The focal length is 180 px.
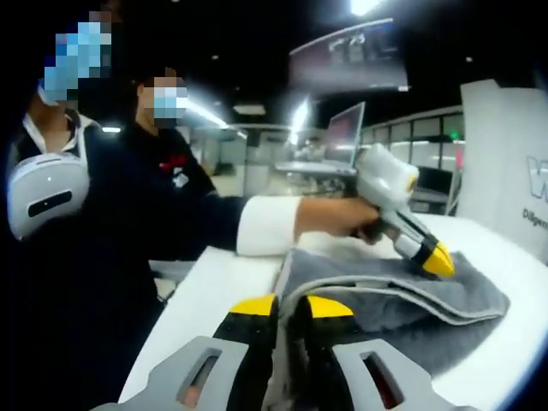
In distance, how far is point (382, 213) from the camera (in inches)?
8.26

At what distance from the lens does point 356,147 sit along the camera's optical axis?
524mm

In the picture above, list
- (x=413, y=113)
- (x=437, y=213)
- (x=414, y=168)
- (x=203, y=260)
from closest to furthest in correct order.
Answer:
(x=414, y=168) → (x=203, y=260) → (x=437, y=213) → (x=413, y=113)

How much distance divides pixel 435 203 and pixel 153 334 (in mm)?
2716

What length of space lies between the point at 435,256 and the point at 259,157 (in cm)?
447.7

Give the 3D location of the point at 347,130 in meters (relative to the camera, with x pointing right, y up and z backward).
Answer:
(0.229, 0.305, -0.593)

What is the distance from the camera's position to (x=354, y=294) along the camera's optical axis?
13.1cm

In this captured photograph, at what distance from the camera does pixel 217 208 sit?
0.277 metres

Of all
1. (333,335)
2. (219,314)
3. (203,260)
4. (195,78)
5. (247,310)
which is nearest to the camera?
(333,335)

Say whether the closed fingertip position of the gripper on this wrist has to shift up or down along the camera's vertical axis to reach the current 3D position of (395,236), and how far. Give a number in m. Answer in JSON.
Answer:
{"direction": "up", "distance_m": 0.027}

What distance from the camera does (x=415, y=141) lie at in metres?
3.163

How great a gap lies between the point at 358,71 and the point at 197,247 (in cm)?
72.5

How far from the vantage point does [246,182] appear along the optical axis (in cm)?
444.5

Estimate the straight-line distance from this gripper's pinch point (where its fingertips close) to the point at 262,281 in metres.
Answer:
0.095

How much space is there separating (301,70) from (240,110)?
150.30 inches

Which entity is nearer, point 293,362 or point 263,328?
point 263,328

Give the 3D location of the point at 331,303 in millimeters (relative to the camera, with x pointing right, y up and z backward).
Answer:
(27, -52, -94)

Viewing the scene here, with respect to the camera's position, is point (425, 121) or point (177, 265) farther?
point (425, 121)

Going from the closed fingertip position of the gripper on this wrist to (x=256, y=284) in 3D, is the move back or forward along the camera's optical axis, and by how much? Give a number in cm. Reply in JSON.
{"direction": "forward", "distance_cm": 7.6}

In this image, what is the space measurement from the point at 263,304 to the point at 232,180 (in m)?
4.551

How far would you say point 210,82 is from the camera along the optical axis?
8.734 ft

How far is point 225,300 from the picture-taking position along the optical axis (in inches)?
6.69

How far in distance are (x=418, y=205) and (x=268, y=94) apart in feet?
11.395

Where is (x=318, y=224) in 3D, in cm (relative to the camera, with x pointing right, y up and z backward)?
(5.0, -1.7, -26.7)

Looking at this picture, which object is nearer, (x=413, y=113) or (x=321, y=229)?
(x=321, y=229)

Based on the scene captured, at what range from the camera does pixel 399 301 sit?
0.409 feet

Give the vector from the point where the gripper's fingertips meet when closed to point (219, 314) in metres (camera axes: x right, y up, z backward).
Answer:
(-0.075, -0.044, -0.023)
